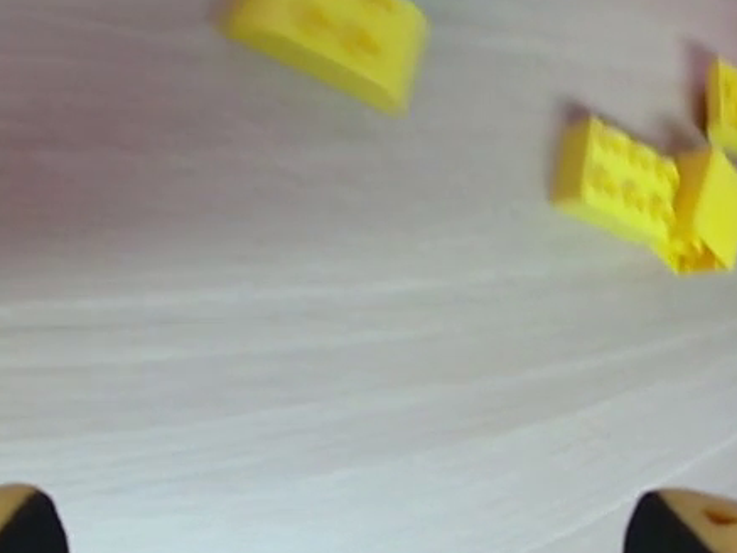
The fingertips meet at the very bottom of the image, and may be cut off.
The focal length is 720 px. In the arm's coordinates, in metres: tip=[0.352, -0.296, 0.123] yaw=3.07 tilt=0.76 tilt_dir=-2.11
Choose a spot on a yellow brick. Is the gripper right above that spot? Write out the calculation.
Yellow brick: at (307, 10)
Going straight down, the gripper lands at: (187, 420)
Gap right in the picture ~ 0.027 m
Gap up in the picture ~ 0.119 m
Picture right, in the arm's axes = (cos(yaw), sin(yaw)) = (cos(3.07), sin(3.07)) = (-0.997, 0.072)
Picture up, in the arm's axes = (-sin(yaw), cos(yaw)) = (-0.072, -0.997)
Move = gap right * picture right + gap up * picture up = 0.027 * (-0.997, 0.072) + 0.119 * (-0.072, -0.997) = (-0.035, -0.117) m
New position = tip + move = (0.352, -0.296) + (-0.035, -0.117) = (0.317, -0.413) m
Distance to move = sqrt((-0.035)**2 + (-0.117)**2) = 0.122 m
Lined up (within 0.02 m)? 0.122 >= 0.02, so no
